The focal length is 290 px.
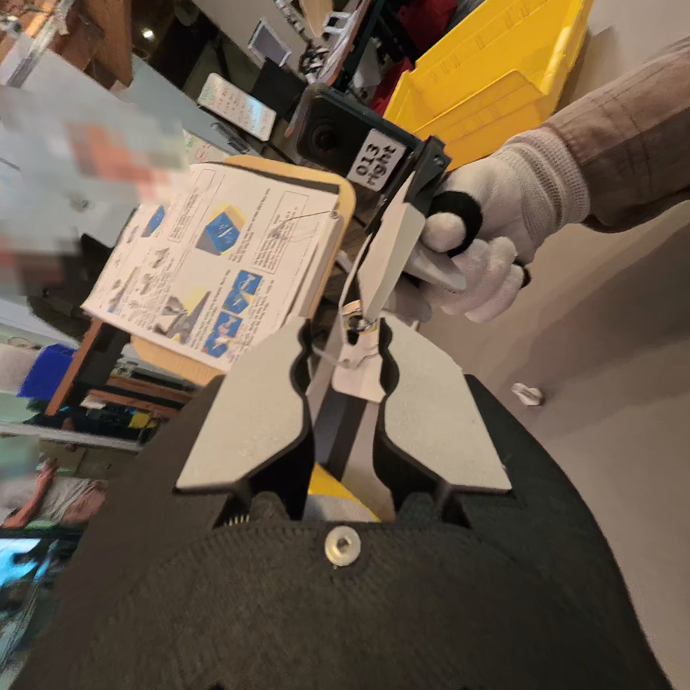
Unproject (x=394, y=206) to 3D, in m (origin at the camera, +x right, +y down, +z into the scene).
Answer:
(0.027, -0.075, 0.157)

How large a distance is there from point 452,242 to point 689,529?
24.6cm

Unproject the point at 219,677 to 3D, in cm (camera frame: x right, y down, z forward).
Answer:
(-1.6, 4.2, 3.7)

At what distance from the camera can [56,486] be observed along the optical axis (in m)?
2.425

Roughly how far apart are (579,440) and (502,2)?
2.040 feet

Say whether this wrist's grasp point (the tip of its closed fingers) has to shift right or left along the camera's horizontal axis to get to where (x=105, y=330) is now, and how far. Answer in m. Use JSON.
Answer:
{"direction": "left", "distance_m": 1.054}

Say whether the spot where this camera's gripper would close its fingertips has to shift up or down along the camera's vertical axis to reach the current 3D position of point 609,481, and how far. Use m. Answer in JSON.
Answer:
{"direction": "down", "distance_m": 0.117}

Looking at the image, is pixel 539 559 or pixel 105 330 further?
pixel 105 330

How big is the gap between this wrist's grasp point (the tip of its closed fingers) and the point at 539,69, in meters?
0.599

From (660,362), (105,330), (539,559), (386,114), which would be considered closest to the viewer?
(539,559)

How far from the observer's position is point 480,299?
0.200 m

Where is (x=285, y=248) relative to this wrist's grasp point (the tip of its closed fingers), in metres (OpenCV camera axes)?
(-0.082, -0.123, 0.256)

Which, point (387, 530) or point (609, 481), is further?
point (609, 481)

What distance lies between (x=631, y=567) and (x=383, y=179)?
0.335 metres

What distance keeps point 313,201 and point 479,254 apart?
0.988 feet

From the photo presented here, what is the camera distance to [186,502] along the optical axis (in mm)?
59

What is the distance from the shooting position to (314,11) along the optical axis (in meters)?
1.939

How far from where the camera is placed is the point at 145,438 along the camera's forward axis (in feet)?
12.184

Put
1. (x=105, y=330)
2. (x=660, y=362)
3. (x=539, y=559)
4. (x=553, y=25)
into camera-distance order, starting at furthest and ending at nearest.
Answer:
(x=105, y=330)
(x=553, y=25)
(x=660, y=362)
(x=539, y=559)

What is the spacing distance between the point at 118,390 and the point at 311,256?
1.668m

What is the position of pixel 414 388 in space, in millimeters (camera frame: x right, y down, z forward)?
(21, 13, 87)

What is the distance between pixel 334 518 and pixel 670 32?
0.636m

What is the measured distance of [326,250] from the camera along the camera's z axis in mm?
376

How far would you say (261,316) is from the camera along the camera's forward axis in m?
0.382

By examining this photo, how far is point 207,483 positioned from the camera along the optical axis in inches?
2.45

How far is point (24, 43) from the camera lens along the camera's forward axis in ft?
9.664

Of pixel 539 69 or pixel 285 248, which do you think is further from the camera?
pixel 539 69
